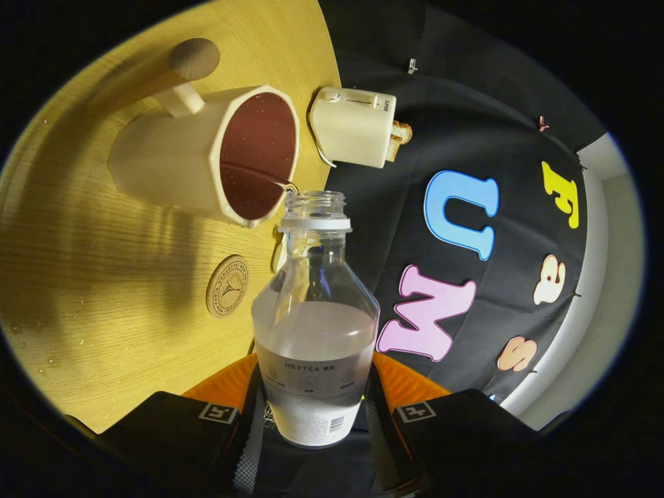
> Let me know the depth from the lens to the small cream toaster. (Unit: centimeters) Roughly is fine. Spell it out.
Thirty-four centimetres.
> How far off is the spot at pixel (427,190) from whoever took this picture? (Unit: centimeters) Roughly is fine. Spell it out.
Sixty-seven centimetres.
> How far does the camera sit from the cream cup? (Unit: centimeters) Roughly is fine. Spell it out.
Six centimetres.
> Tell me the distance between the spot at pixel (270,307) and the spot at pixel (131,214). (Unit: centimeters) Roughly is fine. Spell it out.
Thirteen centimetres.
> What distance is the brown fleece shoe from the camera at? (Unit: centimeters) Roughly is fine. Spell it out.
Not in view.
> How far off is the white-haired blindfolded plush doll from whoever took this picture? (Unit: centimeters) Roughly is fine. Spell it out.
No white-haired blindfolded plush doll in view.
